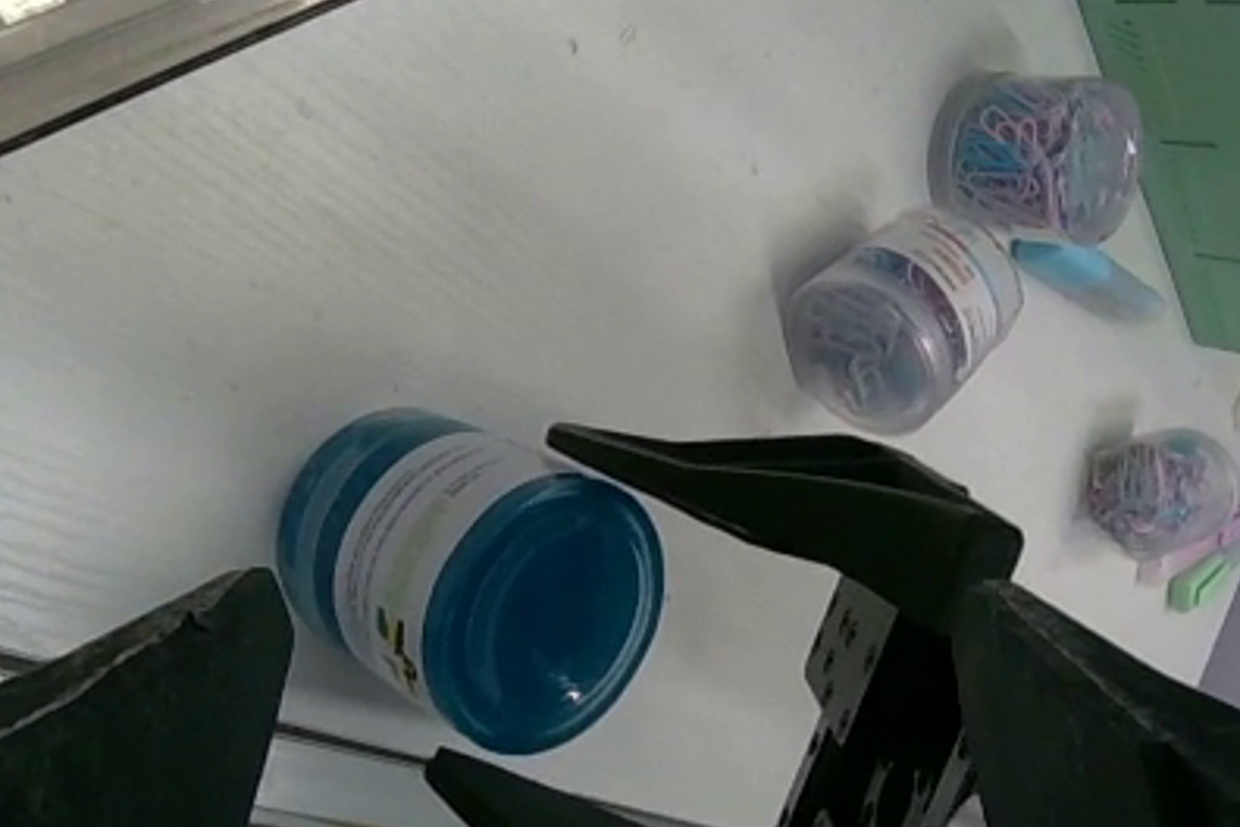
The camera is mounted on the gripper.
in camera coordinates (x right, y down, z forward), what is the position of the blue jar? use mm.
(-37, 25, 257)
